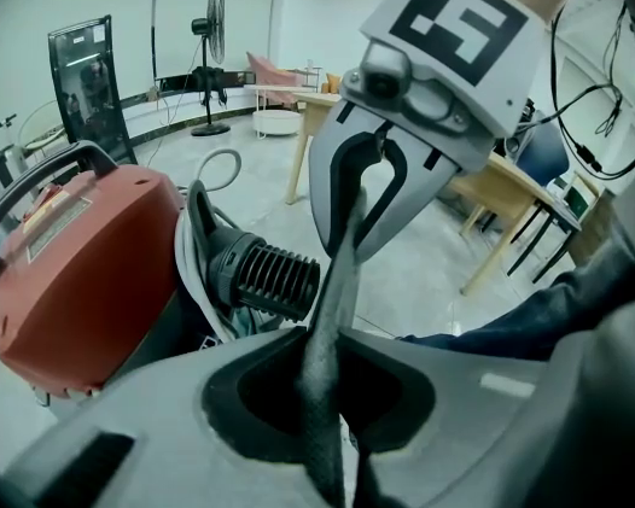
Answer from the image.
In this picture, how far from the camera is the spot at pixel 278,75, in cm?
160.7
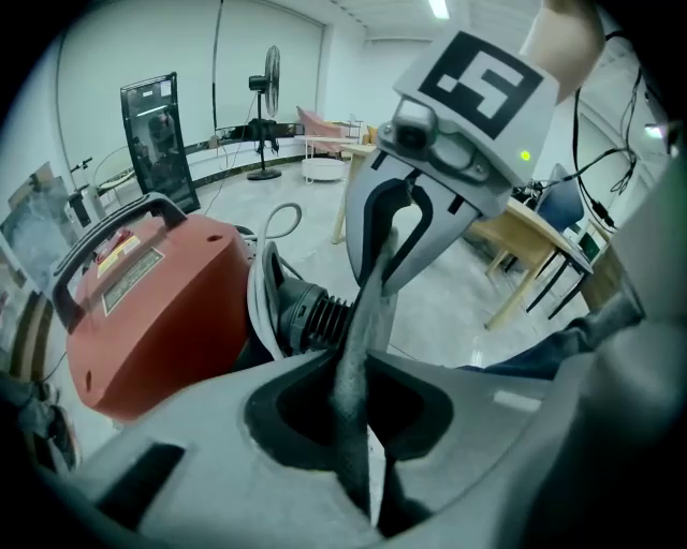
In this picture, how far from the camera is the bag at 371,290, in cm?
11.9
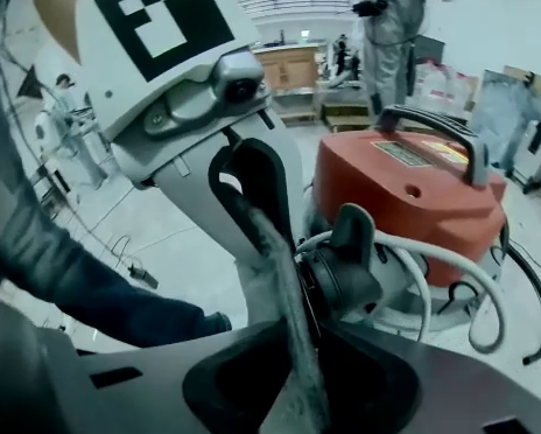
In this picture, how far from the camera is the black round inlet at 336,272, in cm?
10.7
